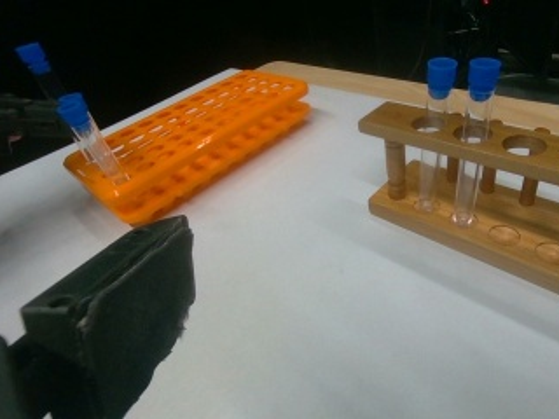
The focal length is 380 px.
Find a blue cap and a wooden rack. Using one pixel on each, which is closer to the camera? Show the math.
Blue cap: pixel (441, 65), depth: about 21.9 cm
Wooden rack: pixel (519, 236), depth: about 25.1 cm
Comparison: 21.9 < 25.1
Closer to the camera: blue cap
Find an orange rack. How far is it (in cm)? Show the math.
Pixel: (180, 149)
Opposite edges: (95, 195), (307, 91)
Apparent span = sqrt((307 - 95)^2 + (195 - 91)^2) = 236 px
Actual span: about 23.6 cm
Depth = focal length * actual span / apparent span = 380 * 23.6 / 236 = 38.0 cm
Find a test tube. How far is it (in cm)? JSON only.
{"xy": [484, 70], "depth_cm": 20.0}
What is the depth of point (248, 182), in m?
0.380
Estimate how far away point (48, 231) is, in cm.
37.0
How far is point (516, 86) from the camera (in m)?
1.812
